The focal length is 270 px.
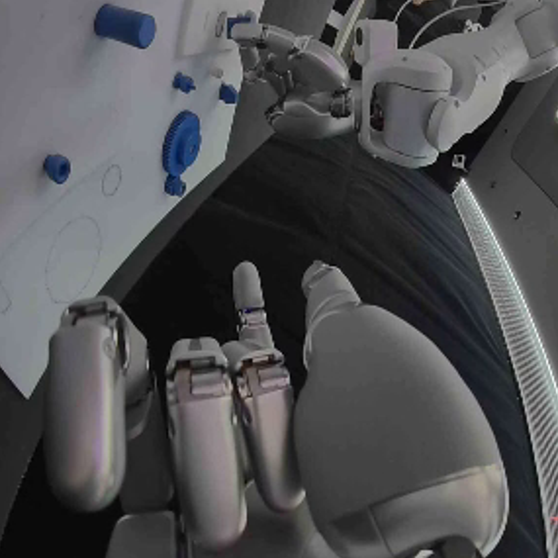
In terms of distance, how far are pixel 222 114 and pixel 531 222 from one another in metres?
2.674

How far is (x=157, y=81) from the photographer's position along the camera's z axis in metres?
0.208

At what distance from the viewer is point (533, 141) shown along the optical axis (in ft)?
6.125

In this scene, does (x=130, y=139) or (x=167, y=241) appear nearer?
(x=130, y=139)

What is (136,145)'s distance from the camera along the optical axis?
0.223 metres

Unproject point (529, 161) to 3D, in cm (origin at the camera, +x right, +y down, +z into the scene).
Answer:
(255.6, -109.4, 187.2)

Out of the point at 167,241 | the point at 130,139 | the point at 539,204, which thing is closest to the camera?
the point at 130,139

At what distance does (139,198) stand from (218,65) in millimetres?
160

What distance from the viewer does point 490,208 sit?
2285 millimetres

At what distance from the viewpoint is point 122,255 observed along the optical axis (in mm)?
274

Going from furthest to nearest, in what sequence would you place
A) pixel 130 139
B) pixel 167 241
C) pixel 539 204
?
pixel 539 204 > pixel 167 241 > pixel 130 139

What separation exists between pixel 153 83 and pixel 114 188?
83 millimetres

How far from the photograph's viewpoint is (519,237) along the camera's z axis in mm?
1747

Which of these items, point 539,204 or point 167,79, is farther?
point 539,204

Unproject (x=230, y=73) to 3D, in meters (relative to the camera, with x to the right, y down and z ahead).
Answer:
(-0.074, -0.228, 0.330)

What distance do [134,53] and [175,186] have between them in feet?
0.498

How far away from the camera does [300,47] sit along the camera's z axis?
226 mm

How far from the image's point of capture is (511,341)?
1234mm

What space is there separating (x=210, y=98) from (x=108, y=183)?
0.170 meters

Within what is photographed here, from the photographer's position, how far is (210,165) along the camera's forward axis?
416mm

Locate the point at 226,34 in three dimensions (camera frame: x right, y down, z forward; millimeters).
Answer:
(-68, -226, 261)

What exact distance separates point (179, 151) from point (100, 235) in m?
0.113
